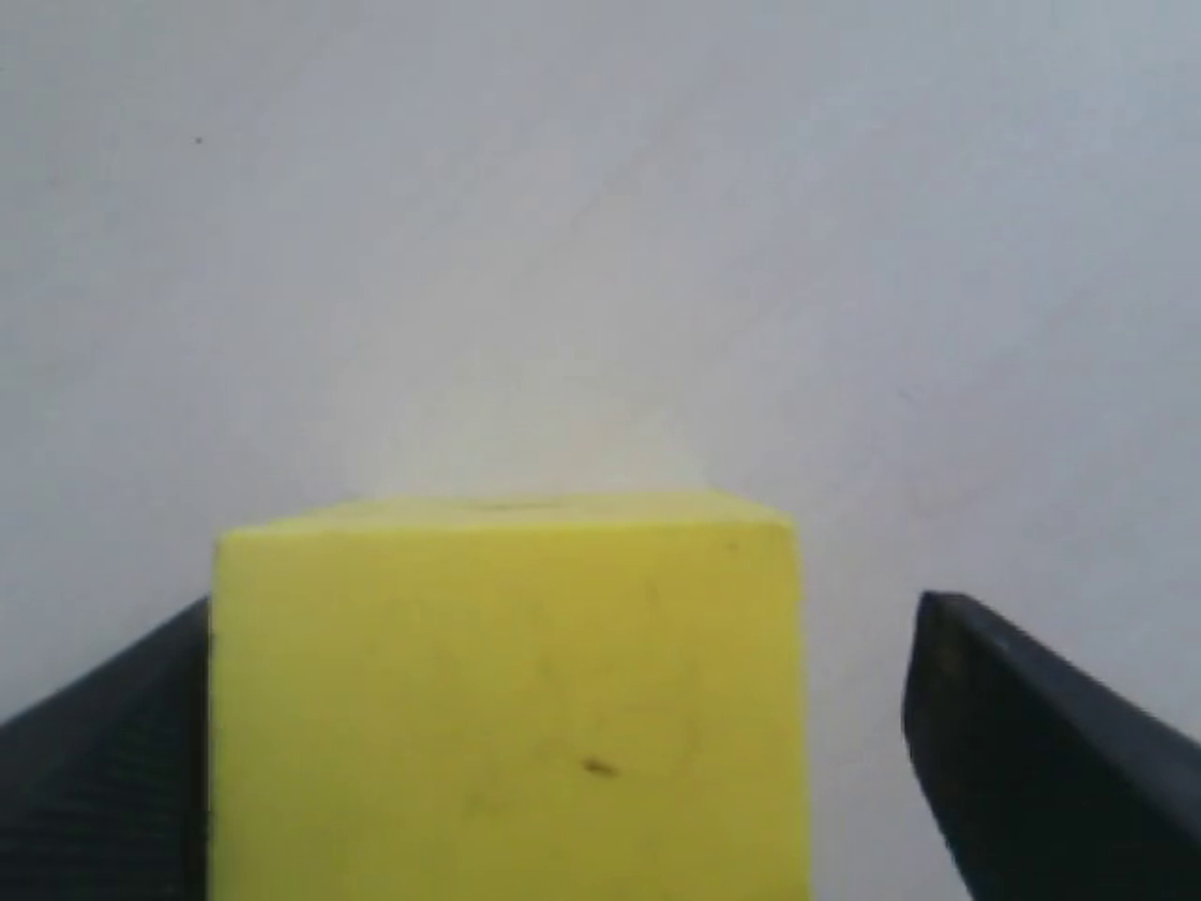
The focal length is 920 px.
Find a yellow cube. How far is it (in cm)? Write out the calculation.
Pixel: (485, 699)
Edge pixels: (212, 697), (802, 697)
Size in pixels = 802 - 212 = 590 px
Actual size ≈ 5.7 cm
Depth = focal length * actual size / size in pixels = 920 * 5.7 / 590 = 8.9 cm
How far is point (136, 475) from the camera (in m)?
0.154
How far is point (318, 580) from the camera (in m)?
0.091
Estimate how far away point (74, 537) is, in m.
0.154
